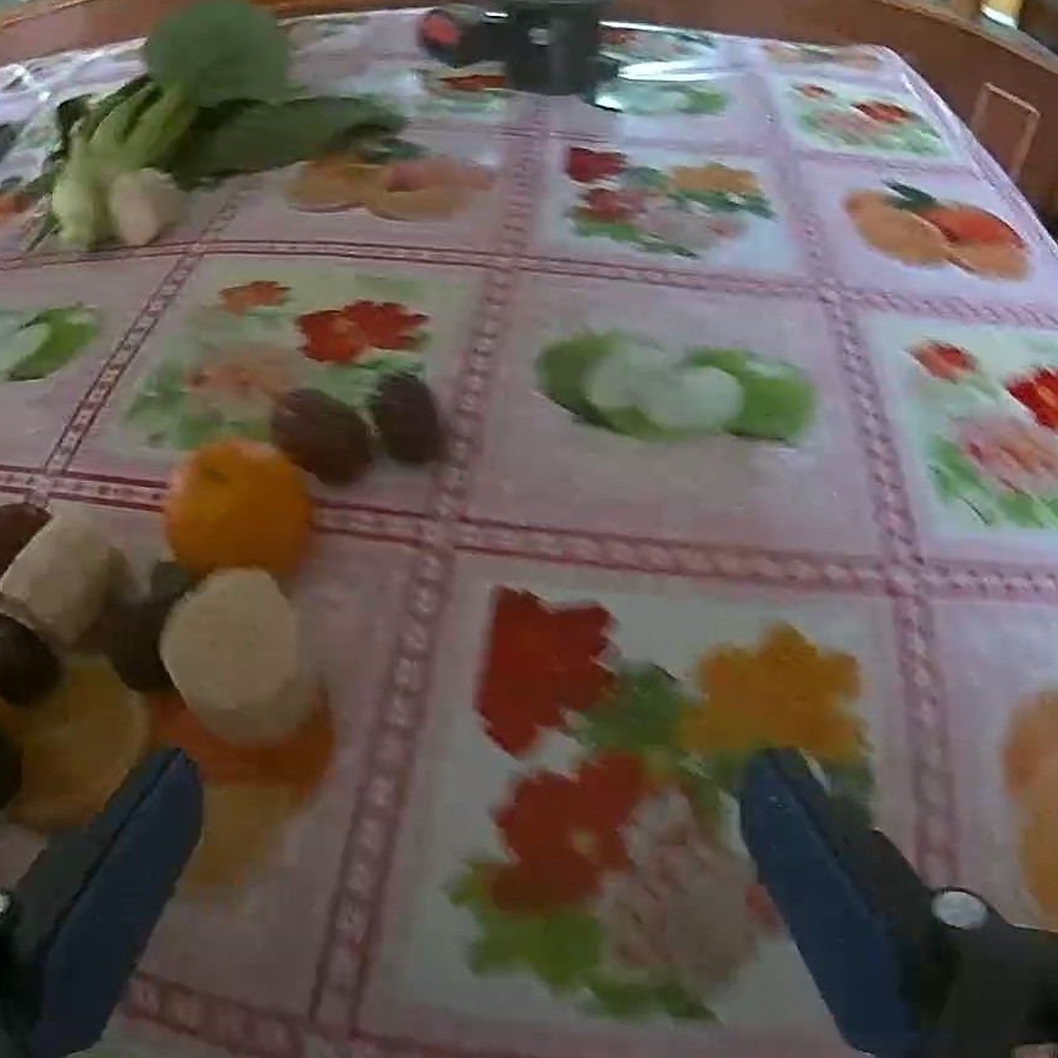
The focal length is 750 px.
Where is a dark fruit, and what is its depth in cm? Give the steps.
Location: (313, 430)
Edge pixels: (278, 398), (365, 470)
Apparent size = √((365 − 278)² + (470 − 398)²) = 113 px
Physical size ≈ 3.0 cm
Depth = focal length × physical size / apparent size = 750 × 3.0 / 113 = 19.9 cm
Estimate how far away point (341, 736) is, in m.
0.156
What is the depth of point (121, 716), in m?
0.158
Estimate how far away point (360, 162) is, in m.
0.306
